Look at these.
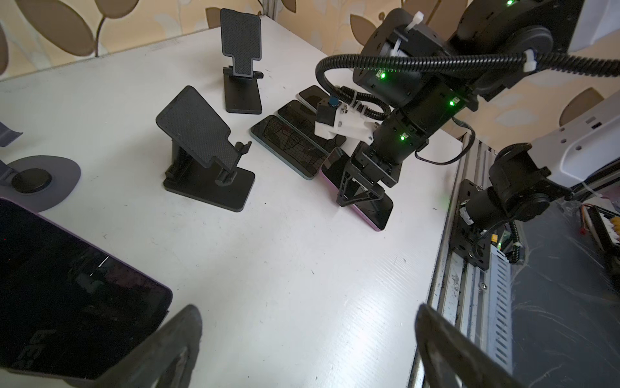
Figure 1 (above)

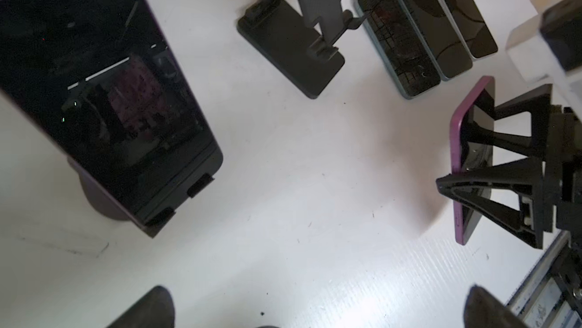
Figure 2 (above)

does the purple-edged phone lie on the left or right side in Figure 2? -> left
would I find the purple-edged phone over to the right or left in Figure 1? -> left
